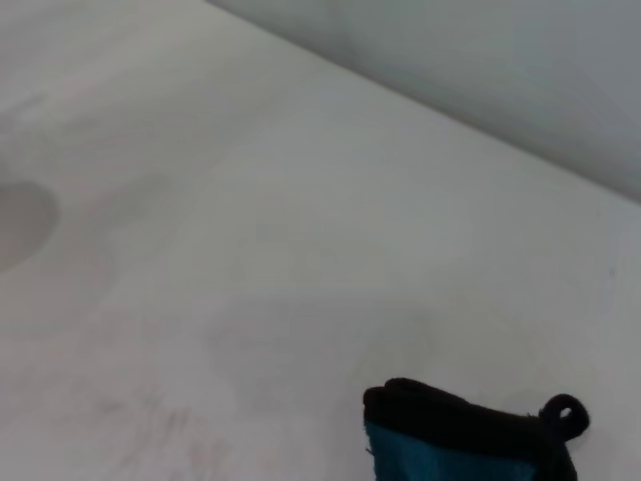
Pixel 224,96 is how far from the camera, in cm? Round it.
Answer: 41 centimeters
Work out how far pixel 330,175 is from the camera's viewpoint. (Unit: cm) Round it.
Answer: 37 centimeters
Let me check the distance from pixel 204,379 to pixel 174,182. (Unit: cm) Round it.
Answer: 13 centimeters
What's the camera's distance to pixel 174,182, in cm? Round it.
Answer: 37 centimeters
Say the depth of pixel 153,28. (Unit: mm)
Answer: 468 millimeters
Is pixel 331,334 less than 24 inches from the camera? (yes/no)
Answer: Yes
